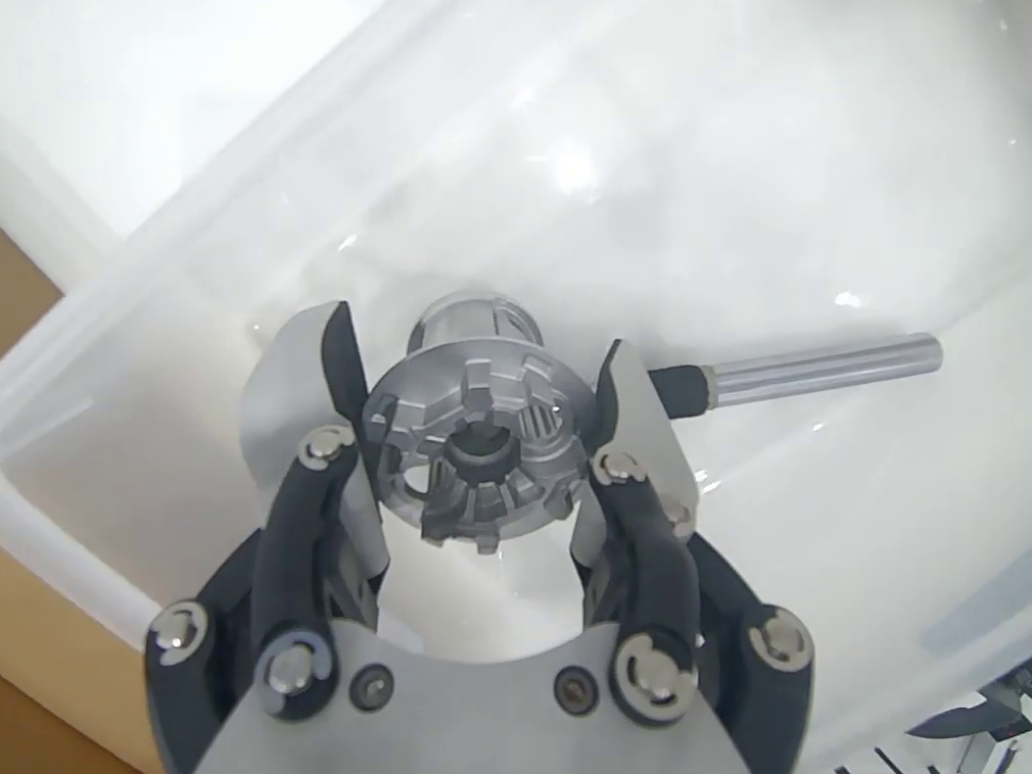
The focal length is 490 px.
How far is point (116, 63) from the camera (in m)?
0.145
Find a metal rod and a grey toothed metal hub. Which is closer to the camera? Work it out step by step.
Metal rod: at (910, 355), depth ≈ 17.3 cm
Grey toothed metal hub: at (479, 423), depth ≈ 12.1 cm
Depths: 12.1 < 17.3
Answer: grey toothed metal hub
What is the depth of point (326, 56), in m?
0.146
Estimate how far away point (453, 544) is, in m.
0.210
